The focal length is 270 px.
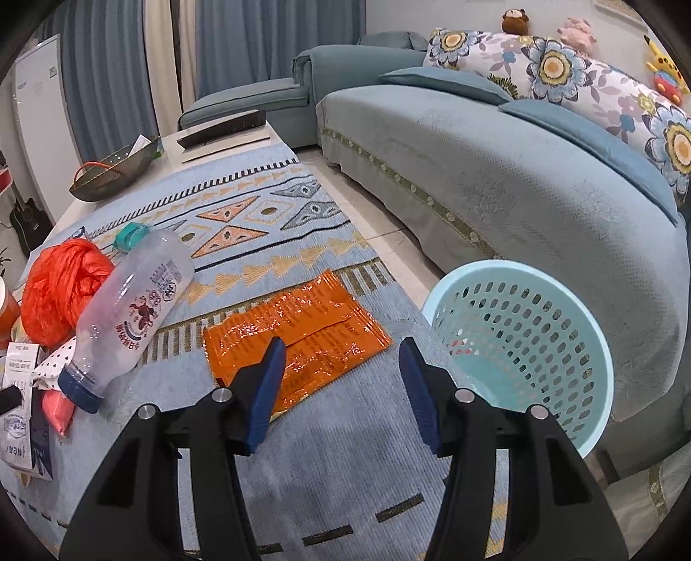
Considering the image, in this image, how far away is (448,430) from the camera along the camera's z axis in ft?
0.207

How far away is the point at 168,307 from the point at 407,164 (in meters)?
0.706

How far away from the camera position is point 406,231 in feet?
2.921

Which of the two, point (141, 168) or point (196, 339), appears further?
point (141, 168)

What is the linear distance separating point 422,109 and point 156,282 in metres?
0.758

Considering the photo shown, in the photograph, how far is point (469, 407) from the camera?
0.066 metres

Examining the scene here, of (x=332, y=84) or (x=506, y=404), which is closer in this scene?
(x=506, y=404)

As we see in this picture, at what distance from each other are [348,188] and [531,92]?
0.908 meters

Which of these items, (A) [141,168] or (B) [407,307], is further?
(A) [141,168]

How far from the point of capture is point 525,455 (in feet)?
0.159

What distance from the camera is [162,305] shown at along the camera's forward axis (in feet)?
0.569

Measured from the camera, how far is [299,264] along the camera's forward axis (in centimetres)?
22.5

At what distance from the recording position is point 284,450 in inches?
4.86

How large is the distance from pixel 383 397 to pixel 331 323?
0.189 feet

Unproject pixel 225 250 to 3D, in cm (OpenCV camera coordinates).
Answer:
(-11.7, -3.0, 24.4)

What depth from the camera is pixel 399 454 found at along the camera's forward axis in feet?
0.395

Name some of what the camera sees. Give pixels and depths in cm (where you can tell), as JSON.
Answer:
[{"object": "dark bowl", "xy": [112, 173]}, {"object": "light blue perforated basket", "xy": [575, 337]}, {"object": "blue sofa", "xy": [497, 164], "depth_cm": 42.6}, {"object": "orange packet", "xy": [300, 346], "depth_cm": 15.9}]

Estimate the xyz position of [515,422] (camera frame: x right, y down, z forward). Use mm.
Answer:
(53, 44, 62)
